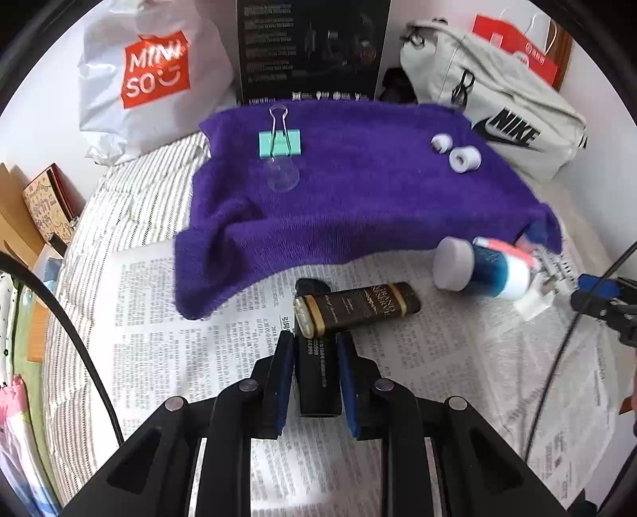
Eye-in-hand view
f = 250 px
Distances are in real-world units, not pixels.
Q1. Please give distance of the spot at pixel column 441, row 191 from the spot at pixel column 142, row 147.
A1. 36.9 centimeters

Q2. If you stretched a string from the spot at pixel column 466, row 272 straight to the spot at pixel column 415, row 161, how long would it be?
A2. 16.2 centimeters

Q3. What's the camera's distance to the spot at pixel column 466, row 272?
A3. 13.3 centimeters

